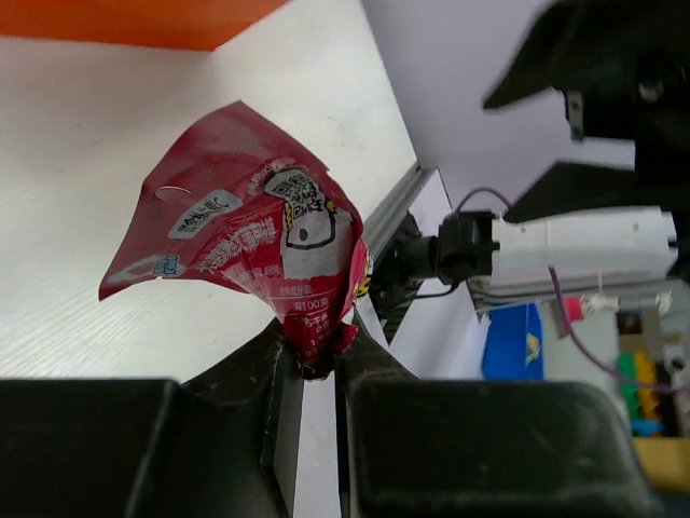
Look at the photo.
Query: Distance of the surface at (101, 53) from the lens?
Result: 30cm
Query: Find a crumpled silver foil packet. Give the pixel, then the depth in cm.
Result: Not in view
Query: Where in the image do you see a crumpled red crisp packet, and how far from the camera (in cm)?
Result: (237, 232), 11cm
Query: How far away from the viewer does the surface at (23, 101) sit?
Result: 26cm
